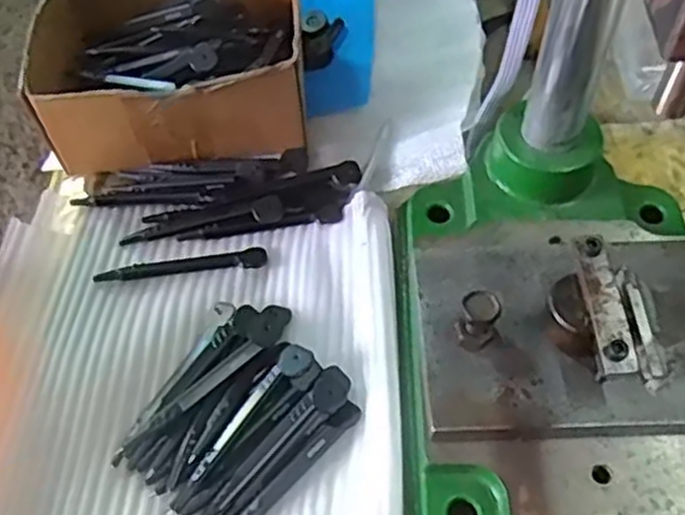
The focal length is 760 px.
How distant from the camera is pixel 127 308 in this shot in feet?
1.401

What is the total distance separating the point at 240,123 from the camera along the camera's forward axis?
1.521 feet

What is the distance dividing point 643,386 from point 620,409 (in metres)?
0.016

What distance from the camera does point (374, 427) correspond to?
37.6 centimetres

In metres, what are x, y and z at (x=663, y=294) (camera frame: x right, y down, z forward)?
(0.155, 0.018, 0.372)

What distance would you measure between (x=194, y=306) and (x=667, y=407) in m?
0.247

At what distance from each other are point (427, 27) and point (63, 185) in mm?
267

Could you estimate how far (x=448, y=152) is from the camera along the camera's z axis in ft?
1.521

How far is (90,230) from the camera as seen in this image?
0.461 metres

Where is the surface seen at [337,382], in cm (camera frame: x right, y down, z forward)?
(-0.3, 6.3, 38.5)

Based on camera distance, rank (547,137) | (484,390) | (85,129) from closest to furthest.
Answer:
1. (484,390)
2. (547,137)
3. (85,129)

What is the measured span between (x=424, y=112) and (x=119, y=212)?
0.203 metres

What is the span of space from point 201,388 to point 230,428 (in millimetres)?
25

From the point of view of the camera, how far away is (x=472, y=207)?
431 millimetres

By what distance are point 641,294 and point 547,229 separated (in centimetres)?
6.2

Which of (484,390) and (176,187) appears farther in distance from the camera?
(176,187)

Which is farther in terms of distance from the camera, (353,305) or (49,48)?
(49,48)

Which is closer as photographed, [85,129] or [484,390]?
[484,390]

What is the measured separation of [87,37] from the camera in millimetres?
520

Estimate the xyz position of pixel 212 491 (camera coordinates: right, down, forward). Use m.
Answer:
(-0.061, 0.110, 0.356)

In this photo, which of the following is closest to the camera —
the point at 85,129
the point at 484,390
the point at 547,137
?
the point at 484,390

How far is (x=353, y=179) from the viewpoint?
0.472 m

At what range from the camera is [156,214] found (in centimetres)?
46.7
